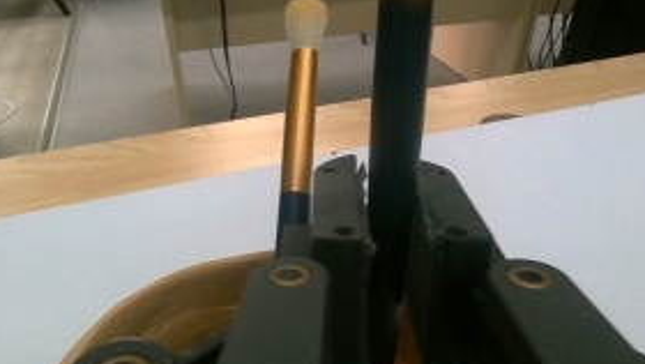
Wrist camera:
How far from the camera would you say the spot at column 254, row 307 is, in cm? 6.6
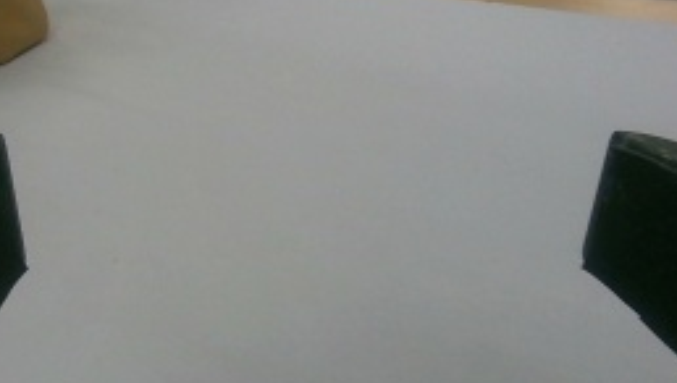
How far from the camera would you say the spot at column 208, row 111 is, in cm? 29.6
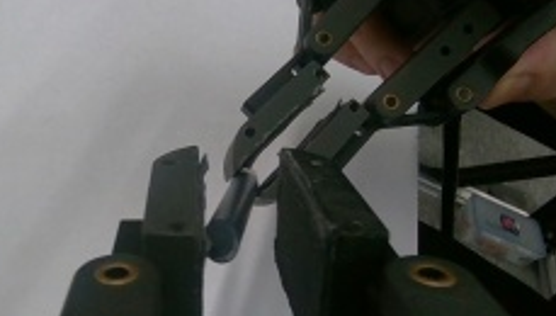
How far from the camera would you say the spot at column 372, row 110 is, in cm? 15.9
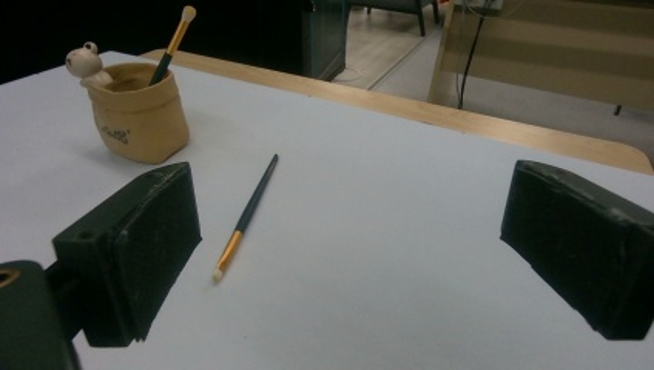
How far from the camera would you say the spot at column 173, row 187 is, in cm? 8.2
